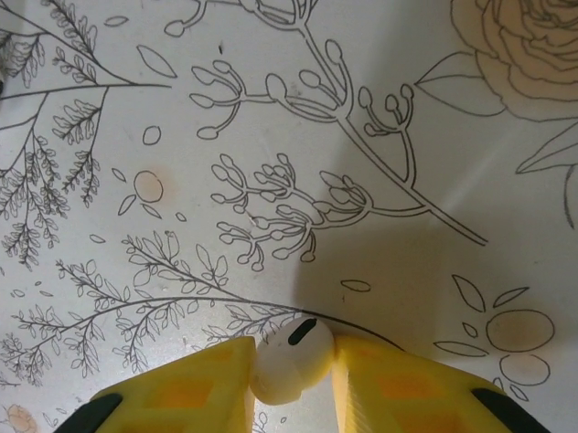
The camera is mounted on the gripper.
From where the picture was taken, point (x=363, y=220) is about 0.078 m away.
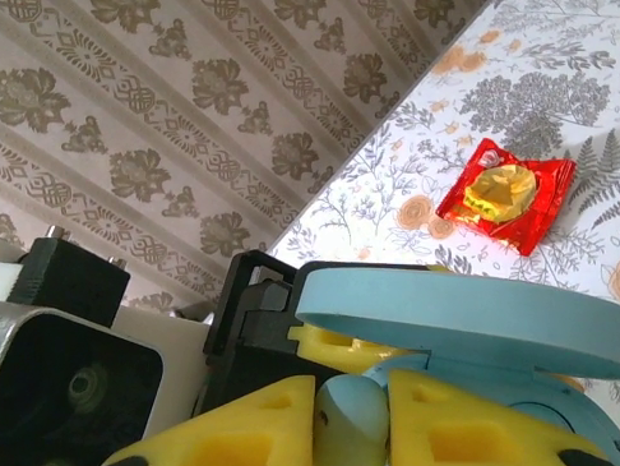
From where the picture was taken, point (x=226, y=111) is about 0.607 m away.
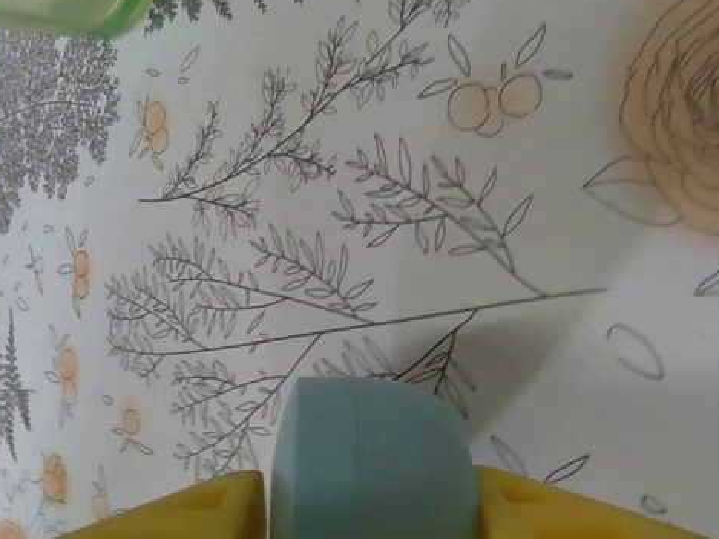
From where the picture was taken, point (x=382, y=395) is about 0.093 m away.
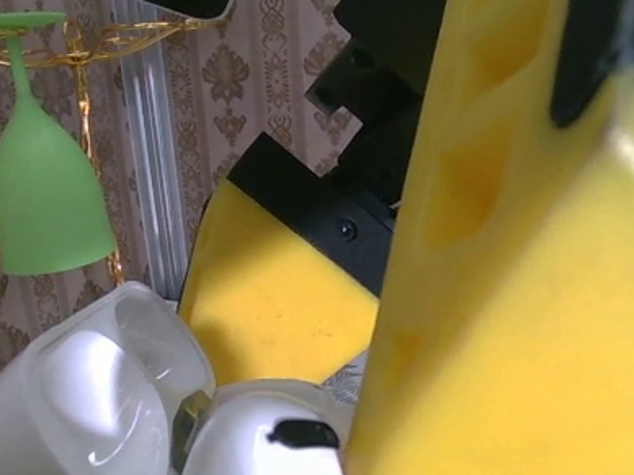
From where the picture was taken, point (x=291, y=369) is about 0.154 m away.
